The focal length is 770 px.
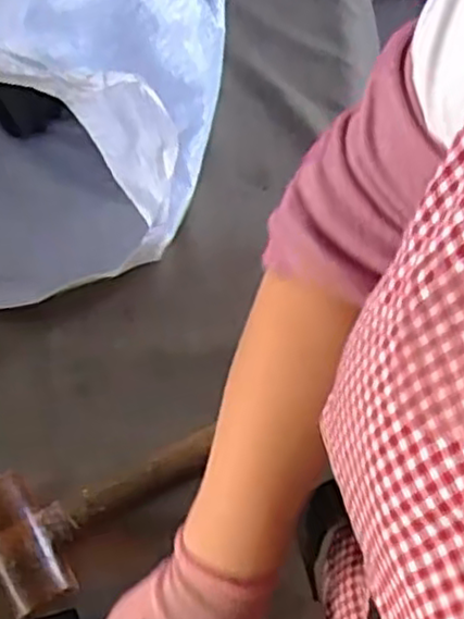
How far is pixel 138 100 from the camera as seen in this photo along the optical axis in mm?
628

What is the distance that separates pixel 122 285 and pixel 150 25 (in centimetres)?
21.6

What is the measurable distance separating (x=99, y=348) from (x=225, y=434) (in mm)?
285

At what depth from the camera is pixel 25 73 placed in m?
0.51

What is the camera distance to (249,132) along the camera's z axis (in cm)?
79.6

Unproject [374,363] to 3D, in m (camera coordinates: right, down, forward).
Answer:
(0.046, 0.019, 0.256)

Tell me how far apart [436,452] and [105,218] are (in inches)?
22.13

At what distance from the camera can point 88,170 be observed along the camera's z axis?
77.7 centimetres

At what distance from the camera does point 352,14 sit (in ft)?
3.04

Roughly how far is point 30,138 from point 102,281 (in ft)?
0.70

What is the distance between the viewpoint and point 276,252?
1.264 feet

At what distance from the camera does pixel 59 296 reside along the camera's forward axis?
677 millimetres

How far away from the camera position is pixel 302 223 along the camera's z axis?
0.37 m

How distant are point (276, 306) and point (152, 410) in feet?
0.91

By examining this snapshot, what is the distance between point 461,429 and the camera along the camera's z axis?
21.4cm

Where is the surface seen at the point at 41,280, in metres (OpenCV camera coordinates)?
(-0.171, -0.025, 0.686)

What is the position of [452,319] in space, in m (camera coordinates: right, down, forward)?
(0.063, 0.004, 0.226)
